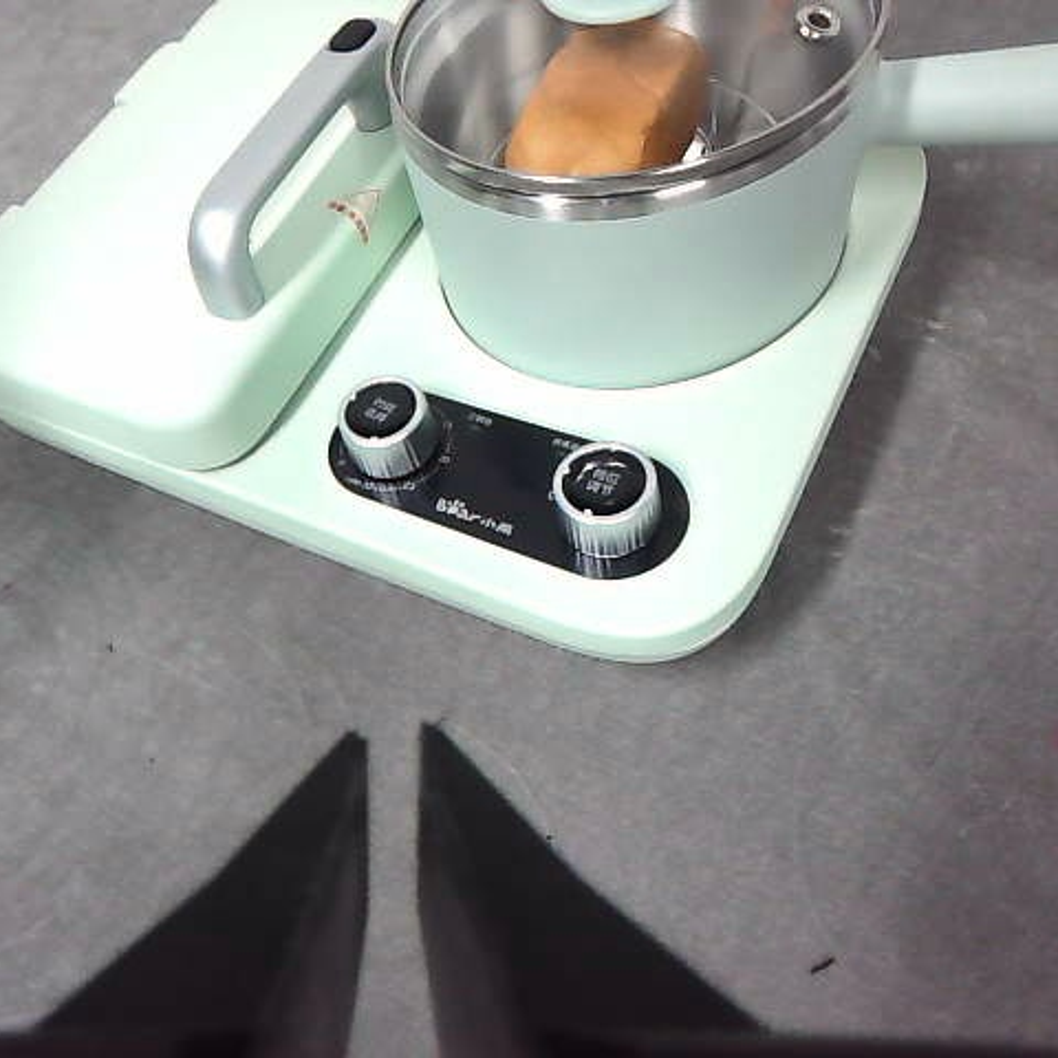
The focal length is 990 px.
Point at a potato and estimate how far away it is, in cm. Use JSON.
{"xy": [607, 104], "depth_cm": 31.2}
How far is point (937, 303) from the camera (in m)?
0.411
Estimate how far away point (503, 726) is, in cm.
35.9
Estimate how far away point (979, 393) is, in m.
0.384
